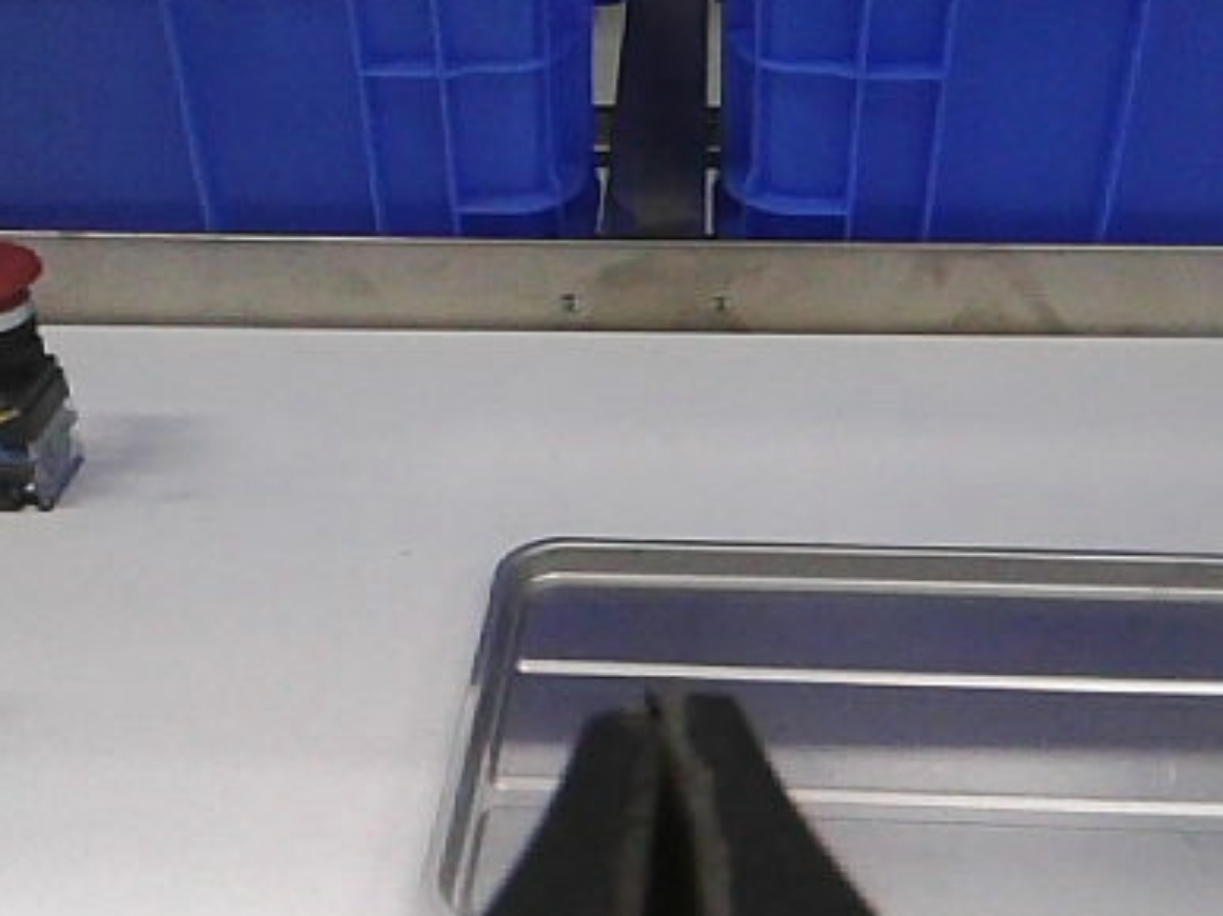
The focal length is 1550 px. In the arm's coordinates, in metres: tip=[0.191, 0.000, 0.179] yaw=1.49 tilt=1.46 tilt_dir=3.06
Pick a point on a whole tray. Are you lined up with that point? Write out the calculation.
Whole tray: pixel (993, 765)
Spot straight below the gripper: below the image
Gap right in the image ≈ 0.074 m
Gap up in the image ≈ 0.203 m
Image right, in the arm's axes = (cos(yaw), sin(yaw)) = (cos(1.49), sin(1.49)) = (0.081, 0.997)
Image up, in the arm's axes = (-sin(yaw), cos(yaw)) = (-0.997, 0.081)
Move = gap right × image right + gap up × image up = 0.074 × (0.081, 0.997) + 0.203 × (-0.997, 0.081) = (-0.196, 0.090) m
Target = tip + move = (0.191, 0.000) + (-0.196, 0.090) = (-0.005, 0.090) m
Distance to move = √((-0.196)² + 0.090²) = 0.216 m
Lined up (within 0.02 m)? 0.216 ≥ 0.02, so no
